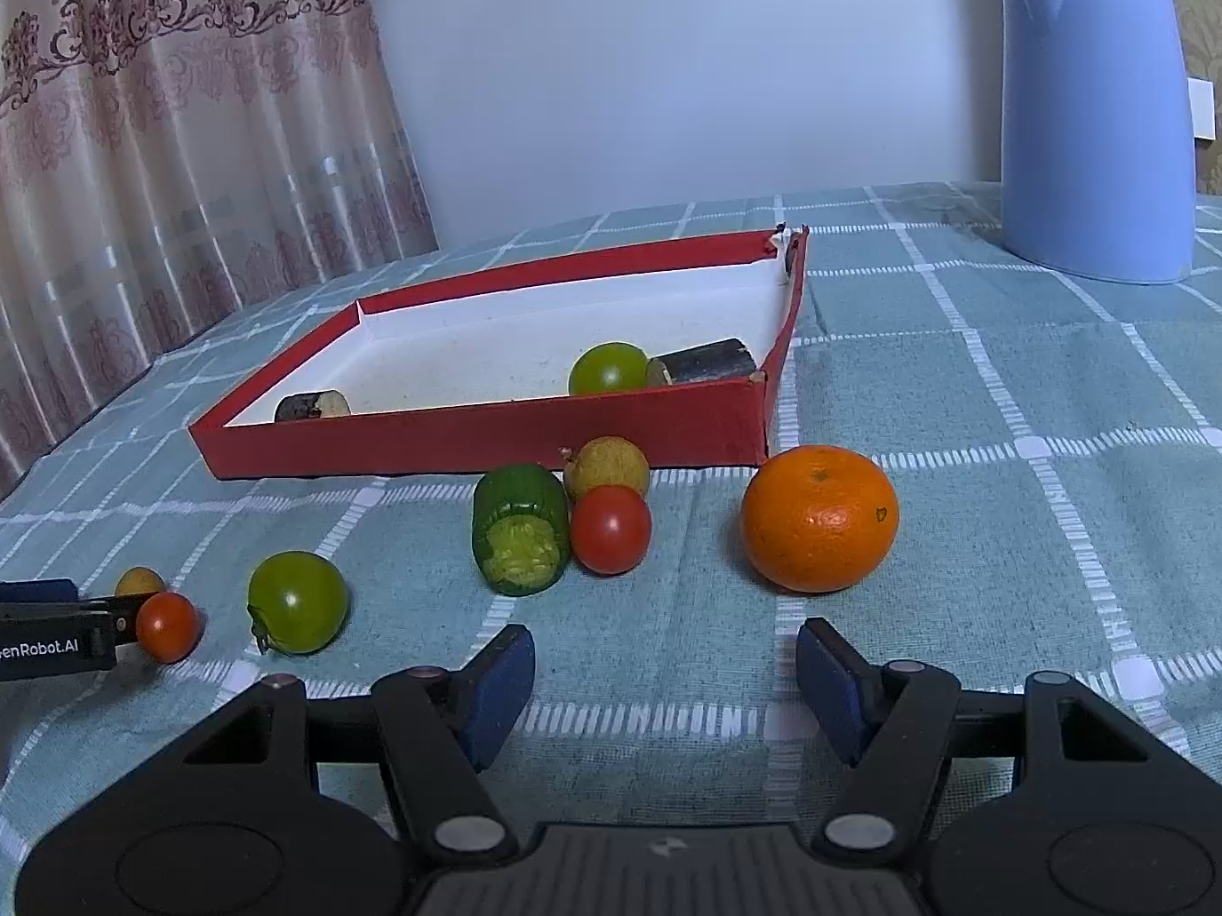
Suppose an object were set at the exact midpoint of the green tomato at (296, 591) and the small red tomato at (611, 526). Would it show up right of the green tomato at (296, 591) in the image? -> yes
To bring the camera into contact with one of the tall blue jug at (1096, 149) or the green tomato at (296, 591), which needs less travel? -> the green tomato
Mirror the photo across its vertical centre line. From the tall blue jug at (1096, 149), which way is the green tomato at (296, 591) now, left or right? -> right
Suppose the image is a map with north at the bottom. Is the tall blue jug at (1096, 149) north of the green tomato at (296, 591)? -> no
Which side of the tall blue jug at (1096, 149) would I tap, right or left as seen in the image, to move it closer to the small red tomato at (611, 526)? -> right
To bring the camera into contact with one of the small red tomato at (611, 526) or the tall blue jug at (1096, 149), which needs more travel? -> the tall blue jug
